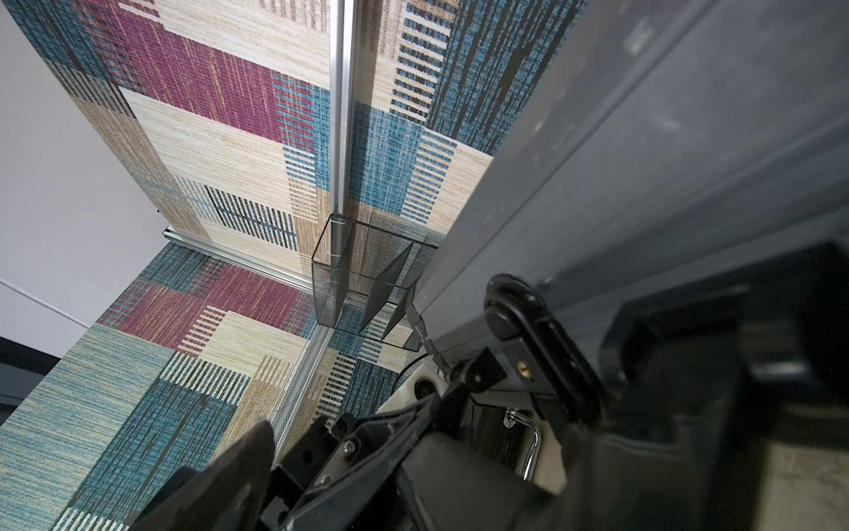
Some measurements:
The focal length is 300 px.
1. Report fingertip-to-handle @ [542, 340] range. (Unit: mm) Return JSON.
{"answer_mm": 48}
